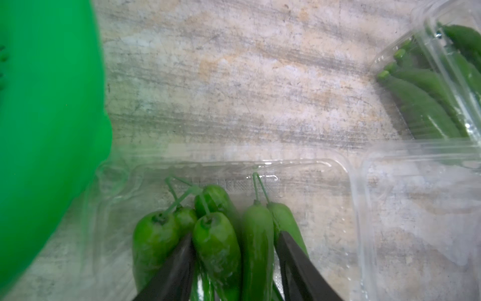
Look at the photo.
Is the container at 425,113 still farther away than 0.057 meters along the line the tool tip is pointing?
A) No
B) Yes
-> B) Yes
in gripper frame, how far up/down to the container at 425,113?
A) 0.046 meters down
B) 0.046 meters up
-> B) 0.046 meters up
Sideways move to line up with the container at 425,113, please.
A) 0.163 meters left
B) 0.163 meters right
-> B) 0.163 meters right
